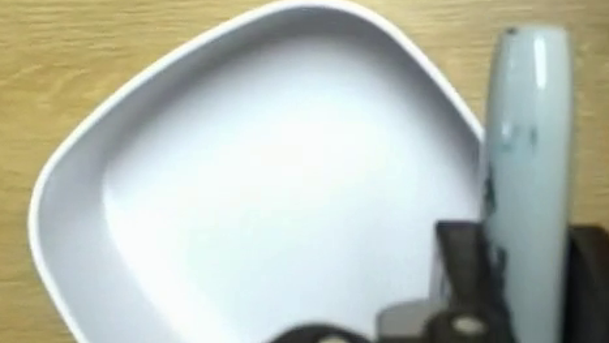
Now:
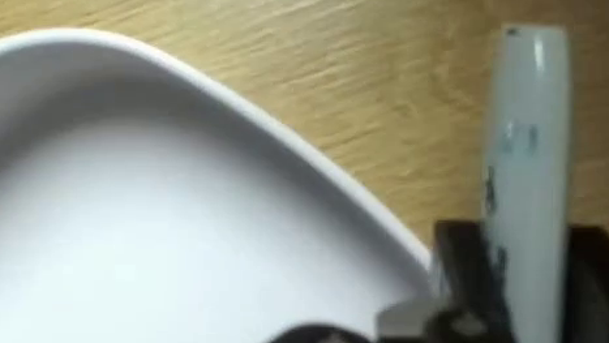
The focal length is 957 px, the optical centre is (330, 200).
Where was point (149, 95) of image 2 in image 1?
[369, 34]
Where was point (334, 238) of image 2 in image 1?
[461, 162]
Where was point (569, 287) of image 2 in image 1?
on the gripper
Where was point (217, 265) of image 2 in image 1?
[377, 155]
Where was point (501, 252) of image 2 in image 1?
on the gripper
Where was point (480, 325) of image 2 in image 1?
on the gripper
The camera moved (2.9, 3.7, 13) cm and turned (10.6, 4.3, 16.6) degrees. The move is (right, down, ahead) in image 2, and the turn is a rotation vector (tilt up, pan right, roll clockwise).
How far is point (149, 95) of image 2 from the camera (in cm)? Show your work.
In image 1: (369, 34)
Lens distortion: small
Without the rotation = (369, 34) rotated by (-10.6, -4.3, -16.6) degrees = (275, 216)
Disparity in x = 275 − 149 = 126 px
Pixels from centre = 275 − 330 = -55 px
Depth = (focal length × move right − pixels from centre × move ahead) / disparity = (957 × 2.9 − (-55) × 13) / 126 = (2775.3 − (-715)) / 126 = 3490.3 / 126 = 27.7 cm
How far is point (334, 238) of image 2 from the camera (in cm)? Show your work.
In image 1: (461, 162)
Lens distortion: small
Without the rotation = (461, 162) rotated by (-10.6, -4.3, -16.6) degrees = (399, 312)
Disparity in y = 312 − 238 = 74 px
Pixels from centre = 312 − 200 = 112 px
Depth = (focal length × move down − pixels from centre × move ahead) / disparity = (957 × 3.7 − 112 × 13) / 74 = (3540.9 − 1456) / 74 = 2084.9 / 74 = 28.2 cm
